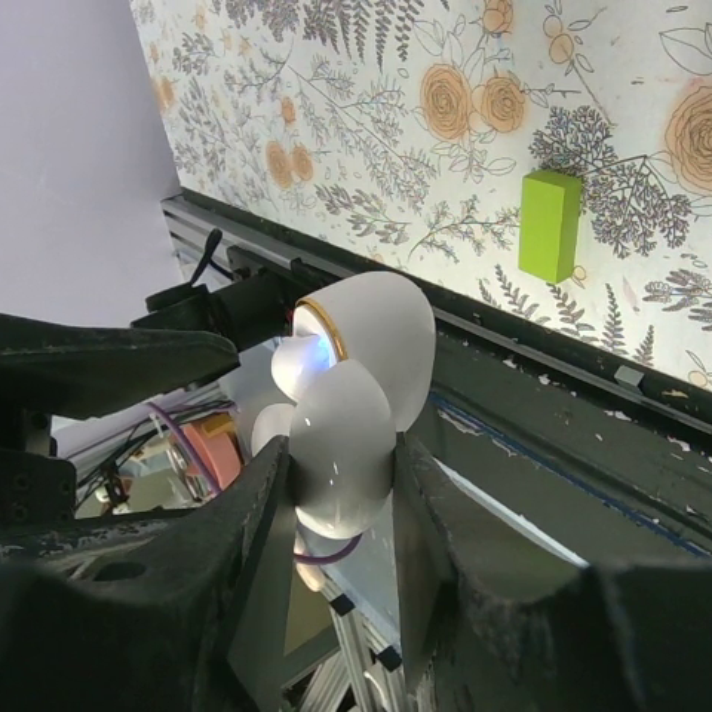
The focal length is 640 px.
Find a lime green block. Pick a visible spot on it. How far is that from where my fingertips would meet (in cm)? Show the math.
Where the fingertips would meet: at (343, 442), depth ≈ 14.9 cm
Lime green block: at (552, 189), depth ≈ 29.3 cm
Ahead = object depth − fingertip depth = 29.3 − 14.9 = 14.4 cm
Right of the fingertips ≈ 9.5 cm
Down from the fingertips ≈ -9.8 cm
Straight-line distance = √(ahead² + right² + down²) = √(14.4² + 9.5² + (-9.8)²) = 19.8 cm
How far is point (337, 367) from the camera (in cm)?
12.9
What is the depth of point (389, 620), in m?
0.78
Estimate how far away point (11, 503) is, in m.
0.19
